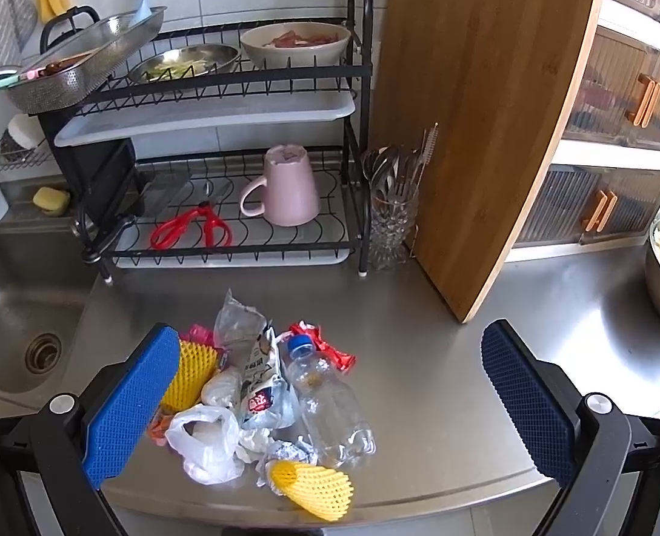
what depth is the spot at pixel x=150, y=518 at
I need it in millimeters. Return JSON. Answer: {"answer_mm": 324}
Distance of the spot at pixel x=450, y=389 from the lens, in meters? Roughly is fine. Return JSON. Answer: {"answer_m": 0.43}
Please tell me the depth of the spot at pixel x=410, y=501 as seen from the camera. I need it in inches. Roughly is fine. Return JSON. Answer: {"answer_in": 13}
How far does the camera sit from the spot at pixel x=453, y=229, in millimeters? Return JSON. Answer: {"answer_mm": 461}
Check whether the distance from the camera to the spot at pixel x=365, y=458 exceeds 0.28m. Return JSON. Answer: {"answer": true}
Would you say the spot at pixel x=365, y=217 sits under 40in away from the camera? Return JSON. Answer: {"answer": true}
